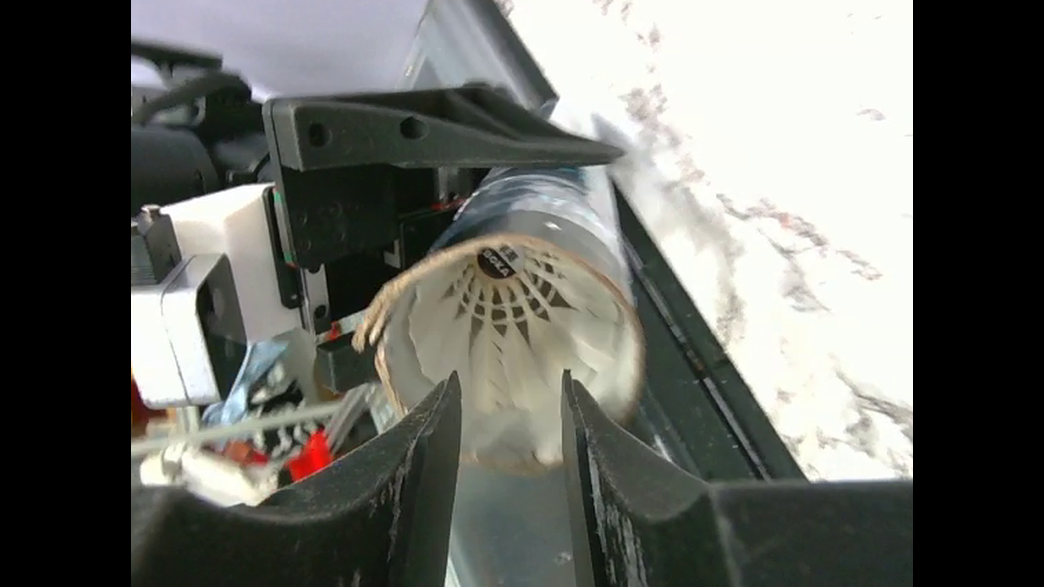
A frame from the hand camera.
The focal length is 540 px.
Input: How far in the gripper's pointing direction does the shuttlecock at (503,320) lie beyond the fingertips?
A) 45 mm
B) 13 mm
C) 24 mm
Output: C)
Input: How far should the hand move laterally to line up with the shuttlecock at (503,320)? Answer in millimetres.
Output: 3 mm left.
